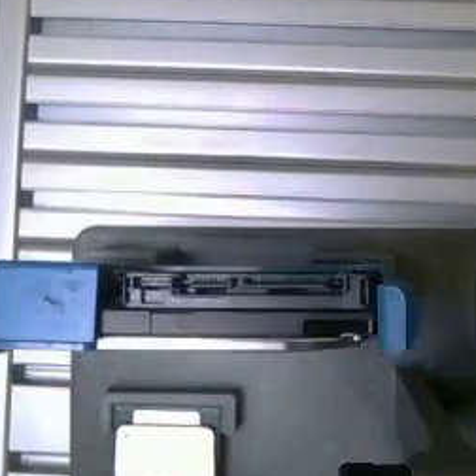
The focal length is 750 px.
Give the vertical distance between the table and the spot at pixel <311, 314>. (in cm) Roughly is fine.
16 centimetres.
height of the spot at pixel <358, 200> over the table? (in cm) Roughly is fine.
0 centimetres.
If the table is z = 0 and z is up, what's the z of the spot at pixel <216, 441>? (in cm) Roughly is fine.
2 centimetres.
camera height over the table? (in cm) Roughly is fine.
33 centimetres.
